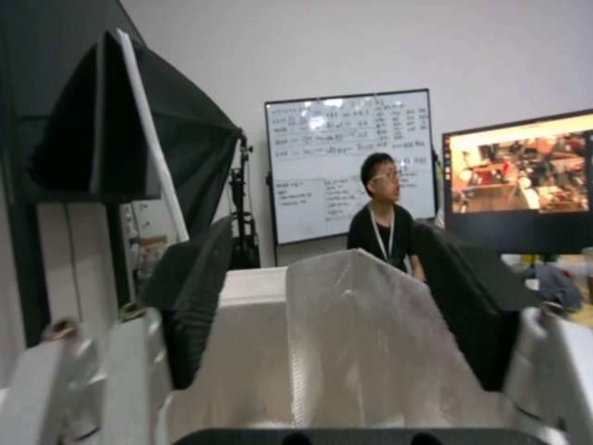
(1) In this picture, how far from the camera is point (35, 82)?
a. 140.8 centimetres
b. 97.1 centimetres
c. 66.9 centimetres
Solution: c.
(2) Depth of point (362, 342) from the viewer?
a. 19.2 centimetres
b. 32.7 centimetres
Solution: b.
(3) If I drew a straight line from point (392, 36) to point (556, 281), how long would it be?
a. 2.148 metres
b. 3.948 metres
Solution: a.
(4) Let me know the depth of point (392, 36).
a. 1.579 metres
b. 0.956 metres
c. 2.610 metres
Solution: c.
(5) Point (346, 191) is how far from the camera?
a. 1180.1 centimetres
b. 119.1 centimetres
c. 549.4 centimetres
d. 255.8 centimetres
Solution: d.
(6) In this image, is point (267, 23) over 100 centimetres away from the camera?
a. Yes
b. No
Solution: a.
